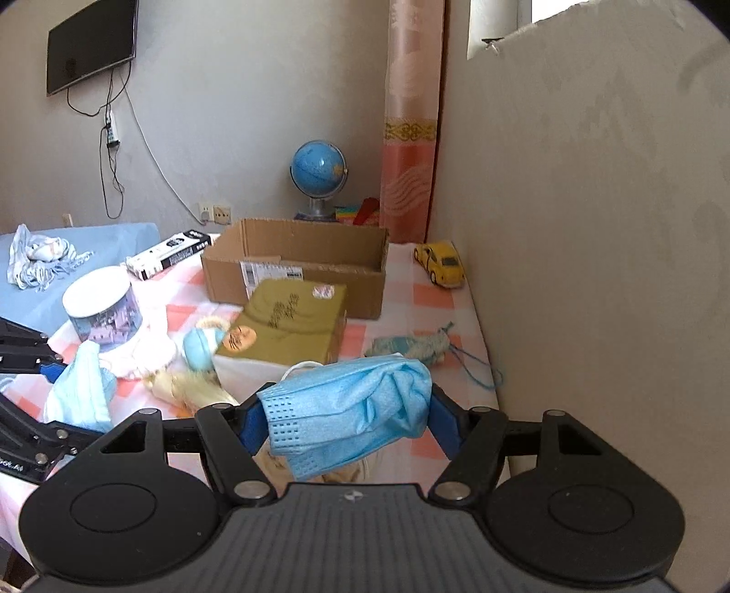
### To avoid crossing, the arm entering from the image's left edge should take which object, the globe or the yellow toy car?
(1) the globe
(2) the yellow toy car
1

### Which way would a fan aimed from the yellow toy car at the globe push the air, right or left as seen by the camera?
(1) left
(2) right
1

